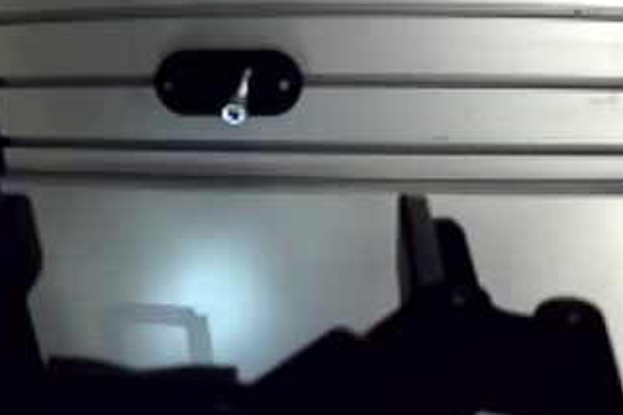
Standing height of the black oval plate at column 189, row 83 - 0.6 in
